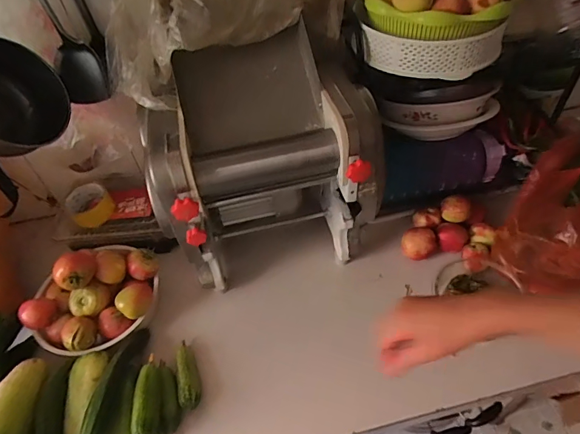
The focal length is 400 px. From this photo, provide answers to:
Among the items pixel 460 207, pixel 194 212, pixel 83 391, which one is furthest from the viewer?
pixel 460 207

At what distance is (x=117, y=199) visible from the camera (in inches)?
35.90

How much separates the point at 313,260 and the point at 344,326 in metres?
0.16

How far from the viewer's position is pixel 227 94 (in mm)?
641

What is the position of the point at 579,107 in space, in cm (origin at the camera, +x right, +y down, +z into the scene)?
(80.2, -30.4, 112.2)

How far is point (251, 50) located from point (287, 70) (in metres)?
0.06

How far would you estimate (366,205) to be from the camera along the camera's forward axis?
64.4 cm

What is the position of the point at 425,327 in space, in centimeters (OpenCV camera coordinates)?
(13.5, 11.0, 40.3)

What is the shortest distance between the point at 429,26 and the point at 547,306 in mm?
394

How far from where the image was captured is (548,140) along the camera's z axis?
0.82m

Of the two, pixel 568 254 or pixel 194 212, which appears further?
pixel 568 254

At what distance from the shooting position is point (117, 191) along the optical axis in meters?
0.91

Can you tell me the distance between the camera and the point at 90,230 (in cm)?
78.4

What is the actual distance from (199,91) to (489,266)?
57.7 centimetres

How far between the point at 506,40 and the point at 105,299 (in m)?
0.84

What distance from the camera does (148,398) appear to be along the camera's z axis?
592mm

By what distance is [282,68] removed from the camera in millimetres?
640

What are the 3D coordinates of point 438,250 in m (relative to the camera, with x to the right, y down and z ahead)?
(0.284, 0.064, 0.770)

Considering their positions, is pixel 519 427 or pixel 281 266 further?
pixel 519 427

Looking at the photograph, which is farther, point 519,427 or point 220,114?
point 519,427

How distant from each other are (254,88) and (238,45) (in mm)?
69

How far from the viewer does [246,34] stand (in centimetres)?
61.8

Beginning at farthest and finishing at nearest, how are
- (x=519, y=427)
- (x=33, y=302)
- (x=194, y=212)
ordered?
(x=519, y=427) > (x=33, y=302) > (x=194, y=212)
